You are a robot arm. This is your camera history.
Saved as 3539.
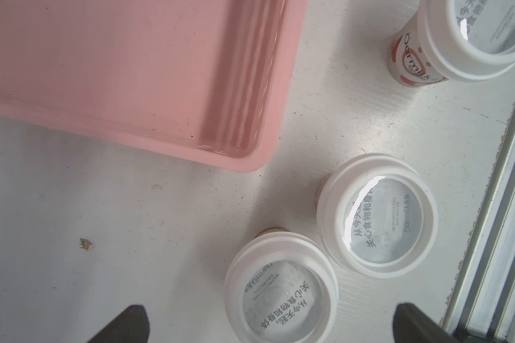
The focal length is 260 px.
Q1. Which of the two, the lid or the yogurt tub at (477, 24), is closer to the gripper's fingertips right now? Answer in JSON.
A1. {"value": "lid"}

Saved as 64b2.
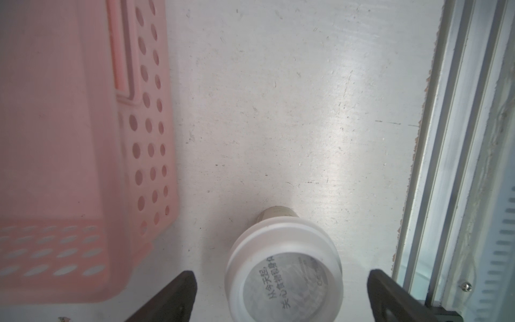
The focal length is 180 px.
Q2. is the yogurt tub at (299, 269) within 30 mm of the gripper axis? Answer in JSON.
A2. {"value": true}

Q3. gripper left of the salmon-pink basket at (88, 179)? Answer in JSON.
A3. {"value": false}

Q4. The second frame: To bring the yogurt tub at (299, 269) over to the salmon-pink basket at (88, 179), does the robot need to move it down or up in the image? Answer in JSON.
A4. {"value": "up"}

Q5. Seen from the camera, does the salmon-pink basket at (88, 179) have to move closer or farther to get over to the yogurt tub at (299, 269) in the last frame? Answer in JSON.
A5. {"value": "closer"}

